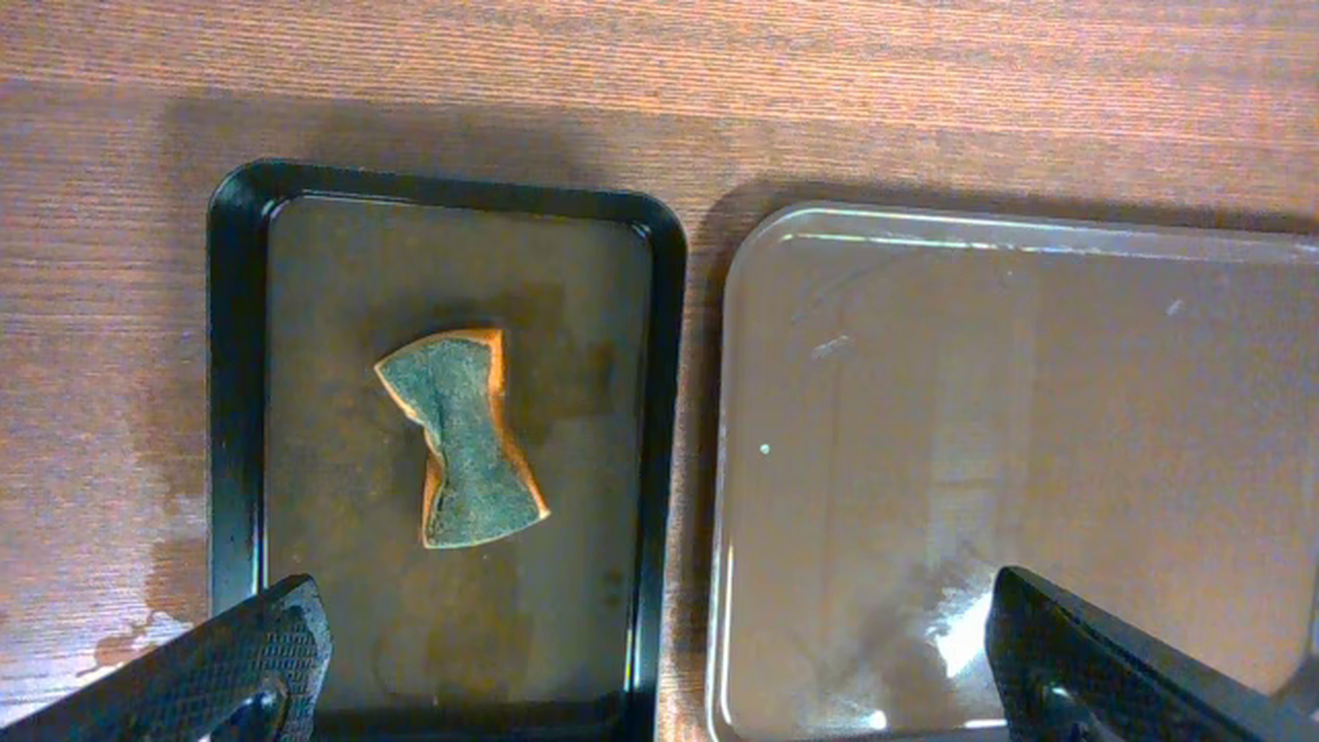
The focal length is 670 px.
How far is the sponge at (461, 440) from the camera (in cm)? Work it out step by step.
Actual size ~ 9.2 cm
Edge pixels: (434, 337), (488, 540)
Size in pixels = sqrt((488 - 434)**2 + (540 - 337)**2) = 210 px
Distance from the camera = focal length * actual size / size in pixels = 670 * 9.2 / 210 = 29.4 cm
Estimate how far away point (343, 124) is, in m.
0.296
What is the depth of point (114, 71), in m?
0.278
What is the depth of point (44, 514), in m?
0.290
